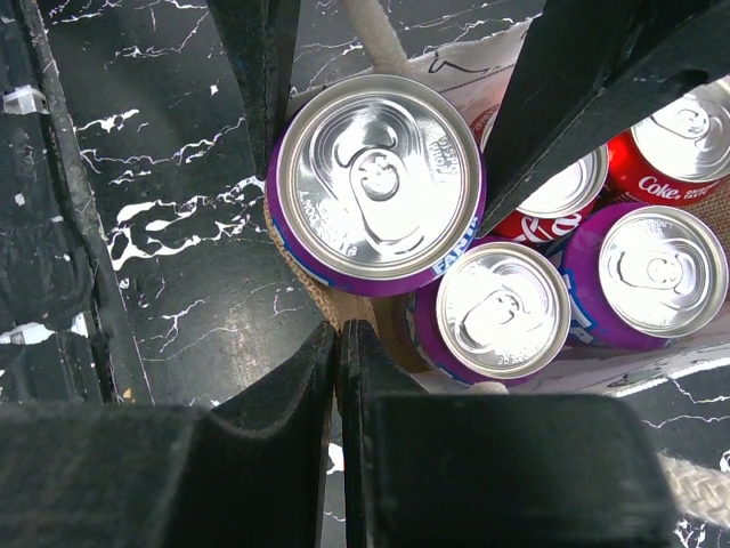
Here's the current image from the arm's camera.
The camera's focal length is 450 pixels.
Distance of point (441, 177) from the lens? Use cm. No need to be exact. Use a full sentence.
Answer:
Point (441, 177) sits 12 cm from the camera.
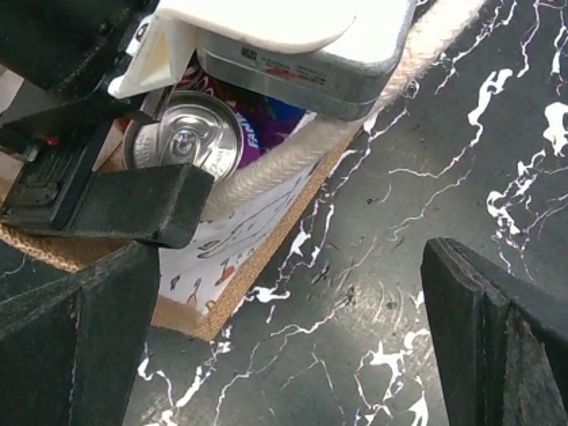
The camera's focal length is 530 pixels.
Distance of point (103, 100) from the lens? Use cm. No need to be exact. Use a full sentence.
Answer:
Point (103, 100) sits 14 cm from the camera.
